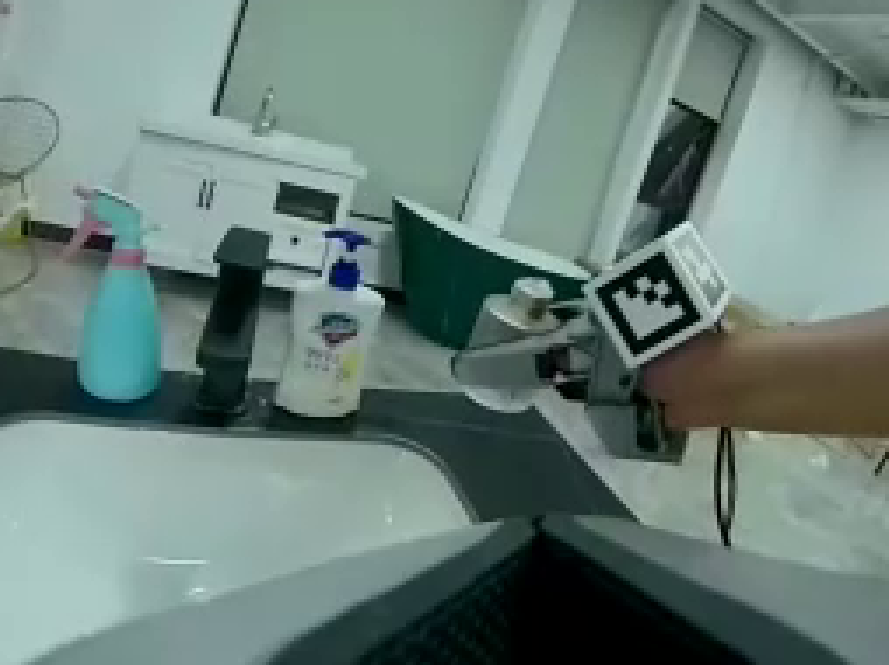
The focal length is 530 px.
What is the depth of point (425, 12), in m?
2.824
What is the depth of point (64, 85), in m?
2.081
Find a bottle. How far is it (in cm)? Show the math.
Position in the image: (337, 309)
Endpoints: (292, 314), (377, 335)
Apparent span = √((377 − 292)² + (335 − 314)²) = 88 px
True span ≈ 8.8 cm
Depth = focal length × true span / apparent span = 530 × 8.8 / 88 = 53.0 cm
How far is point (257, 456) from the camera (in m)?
0.457
